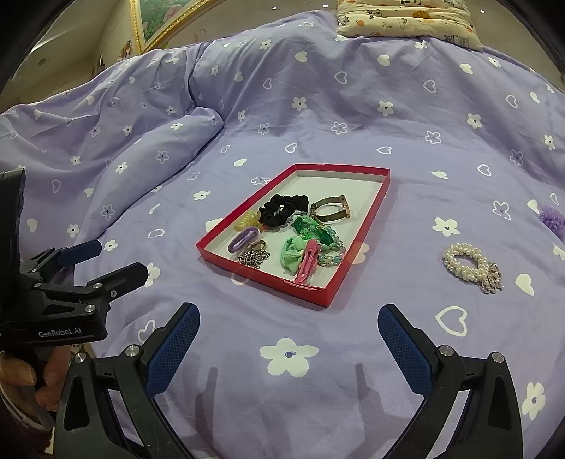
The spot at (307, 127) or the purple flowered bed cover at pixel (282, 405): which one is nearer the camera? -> The purple flowered bed cover at pixel (282, 405)
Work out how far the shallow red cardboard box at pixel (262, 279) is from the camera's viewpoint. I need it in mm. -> 232 millimetres
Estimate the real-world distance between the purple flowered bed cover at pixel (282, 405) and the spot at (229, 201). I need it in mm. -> 374 millimetres
